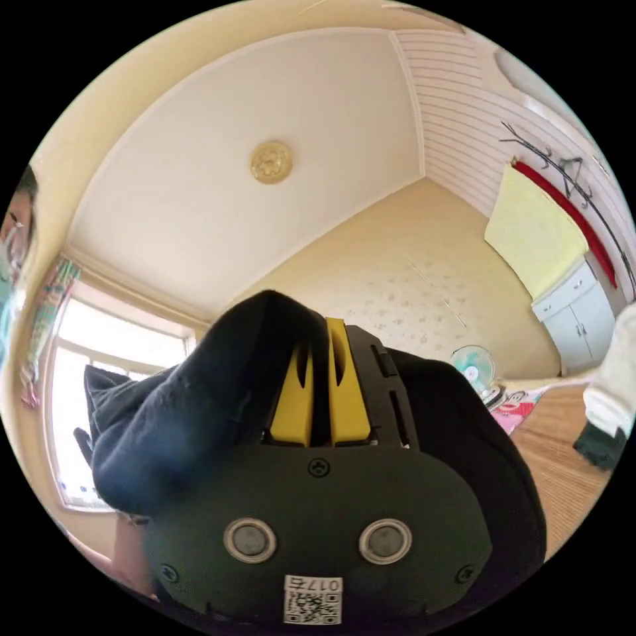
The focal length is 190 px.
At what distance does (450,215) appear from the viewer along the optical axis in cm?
151.7

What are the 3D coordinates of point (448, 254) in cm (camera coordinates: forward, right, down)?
(149.3, 127.6, -68.9)

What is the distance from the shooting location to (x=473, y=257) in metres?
1.371

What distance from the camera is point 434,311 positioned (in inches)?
58.74

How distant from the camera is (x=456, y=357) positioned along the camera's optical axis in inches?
45.62

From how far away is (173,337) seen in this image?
219.0 centimetres

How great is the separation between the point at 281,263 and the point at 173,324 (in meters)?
1.682

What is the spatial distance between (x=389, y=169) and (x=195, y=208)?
6.973 ft

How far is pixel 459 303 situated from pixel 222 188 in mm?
2441

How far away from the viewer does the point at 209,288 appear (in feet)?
7.272

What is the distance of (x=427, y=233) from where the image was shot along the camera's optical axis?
1.611m

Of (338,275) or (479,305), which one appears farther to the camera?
(338,275)

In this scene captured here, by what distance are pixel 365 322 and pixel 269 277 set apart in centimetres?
143.5

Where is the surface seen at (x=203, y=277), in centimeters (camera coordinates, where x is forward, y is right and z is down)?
(204.7, -146.7, -58.5)

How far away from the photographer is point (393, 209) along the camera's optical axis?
1.816m

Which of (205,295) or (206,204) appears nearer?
(206,204)

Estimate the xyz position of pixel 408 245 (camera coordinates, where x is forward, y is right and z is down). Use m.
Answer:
(1.685, 0.917, -0.807)

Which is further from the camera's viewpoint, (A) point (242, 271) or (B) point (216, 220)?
(A) point (242, 271)

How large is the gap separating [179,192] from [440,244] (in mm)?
2577

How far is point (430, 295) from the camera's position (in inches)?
60.24

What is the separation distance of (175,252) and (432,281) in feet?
8.841
